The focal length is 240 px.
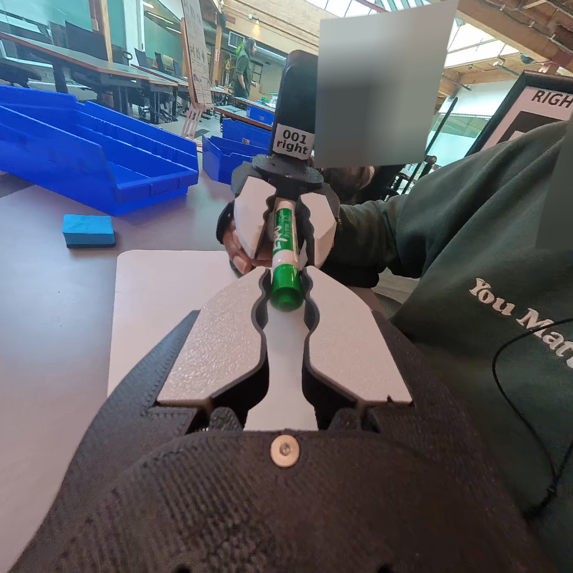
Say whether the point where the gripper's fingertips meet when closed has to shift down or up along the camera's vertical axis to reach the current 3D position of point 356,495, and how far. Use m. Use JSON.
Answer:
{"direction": "down", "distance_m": 0.047}

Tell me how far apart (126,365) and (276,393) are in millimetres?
131

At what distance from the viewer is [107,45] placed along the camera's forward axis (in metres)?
3.646

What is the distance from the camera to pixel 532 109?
0.562m

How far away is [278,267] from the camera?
137 millimetres

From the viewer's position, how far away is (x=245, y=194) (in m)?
0.187

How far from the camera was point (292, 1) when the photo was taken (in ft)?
15.225

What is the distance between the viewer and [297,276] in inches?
5.20

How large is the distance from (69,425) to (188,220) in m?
0.346

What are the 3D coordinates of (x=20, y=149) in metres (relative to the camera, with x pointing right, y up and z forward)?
(-0.384, 0.197, 0.347)

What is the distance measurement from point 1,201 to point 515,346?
61.4cm

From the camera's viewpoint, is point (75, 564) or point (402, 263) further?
point (402, 263)

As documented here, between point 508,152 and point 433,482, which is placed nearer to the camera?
point 433,482

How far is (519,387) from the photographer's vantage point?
0.636ft

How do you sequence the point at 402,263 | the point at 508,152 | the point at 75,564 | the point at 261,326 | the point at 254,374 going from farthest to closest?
the point at 402,263 → the point at 508,152 → the point at 261,326 → the point at 254,374 → the point at 75,564

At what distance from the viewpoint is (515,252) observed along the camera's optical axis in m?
0.222

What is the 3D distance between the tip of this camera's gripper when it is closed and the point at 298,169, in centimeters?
14.5

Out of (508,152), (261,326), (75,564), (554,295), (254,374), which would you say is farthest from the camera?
(508,152)

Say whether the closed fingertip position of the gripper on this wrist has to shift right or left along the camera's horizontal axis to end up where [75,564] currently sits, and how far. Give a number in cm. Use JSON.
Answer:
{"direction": "left", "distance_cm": 3.2}

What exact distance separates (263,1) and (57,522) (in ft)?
24.038

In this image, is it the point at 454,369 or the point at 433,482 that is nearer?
the point at 433,482

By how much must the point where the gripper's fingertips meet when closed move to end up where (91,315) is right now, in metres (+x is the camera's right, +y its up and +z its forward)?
(-0.186, -0.037, 0.084)

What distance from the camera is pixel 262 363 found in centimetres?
7.3

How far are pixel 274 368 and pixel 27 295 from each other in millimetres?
244

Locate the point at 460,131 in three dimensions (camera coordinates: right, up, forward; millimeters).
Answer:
(3483, 3111, 4825)

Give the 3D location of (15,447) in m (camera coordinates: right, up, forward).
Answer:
(-0.163, -0.097, 0.145)

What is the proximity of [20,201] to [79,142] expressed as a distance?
12.9 centimetres
